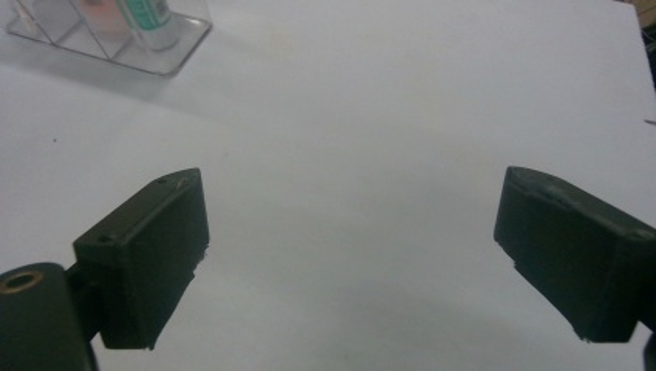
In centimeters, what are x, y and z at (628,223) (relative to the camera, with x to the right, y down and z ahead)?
(5.9, 0.8, 6.6)

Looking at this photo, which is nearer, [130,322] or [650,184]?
[130,322]

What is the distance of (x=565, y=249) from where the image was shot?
7.3 centimetres

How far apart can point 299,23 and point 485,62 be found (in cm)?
13.2

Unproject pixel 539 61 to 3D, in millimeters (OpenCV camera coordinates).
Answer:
(147, -86, 231)

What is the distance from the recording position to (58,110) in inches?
7.67

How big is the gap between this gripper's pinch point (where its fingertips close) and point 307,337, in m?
0.069

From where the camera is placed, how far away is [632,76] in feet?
0.748

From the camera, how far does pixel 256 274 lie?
0.156m

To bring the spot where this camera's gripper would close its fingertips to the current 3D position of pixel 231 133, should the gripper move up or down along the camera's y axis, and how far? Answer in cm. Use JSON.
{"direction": "up", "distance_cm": 3.6}

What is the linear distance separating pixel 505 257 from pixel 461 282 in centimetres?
2.7

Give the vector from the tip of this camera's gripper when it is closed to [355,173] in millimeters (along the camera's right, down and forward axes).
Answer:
(6, -13, 70)

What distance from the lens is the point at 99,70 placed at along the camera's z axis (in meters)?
0.211

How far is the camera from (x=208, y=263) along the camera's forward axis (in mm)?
157

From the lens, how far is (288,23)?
239 mm

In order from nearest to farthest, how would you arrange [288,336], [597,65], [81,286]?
[81,286]
[288,336]
[597,65]

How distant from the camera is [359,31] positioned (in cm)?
23.8

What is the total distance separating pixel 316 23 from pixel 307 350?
21.0 centimetres

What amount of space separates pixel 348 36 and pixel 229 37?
0.082m

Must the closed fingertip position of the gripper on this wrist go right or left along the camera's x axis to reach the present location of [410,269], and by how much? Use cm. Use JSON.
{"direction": "right", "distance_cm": 3.1}

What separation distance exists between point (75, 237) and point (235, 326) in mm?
90

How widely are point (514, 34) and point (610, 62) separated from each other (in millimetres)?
67

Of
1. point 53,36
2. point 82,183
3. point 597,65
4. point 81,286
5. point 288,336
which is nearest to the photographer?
point 81,286

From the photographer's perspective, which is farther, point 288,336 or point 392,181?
point 392,181

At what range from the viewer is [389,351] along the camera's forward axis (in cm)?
14.3

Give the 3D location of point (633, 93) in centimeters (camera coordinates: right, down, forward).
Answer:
(20.2, -6.1, 22.0)
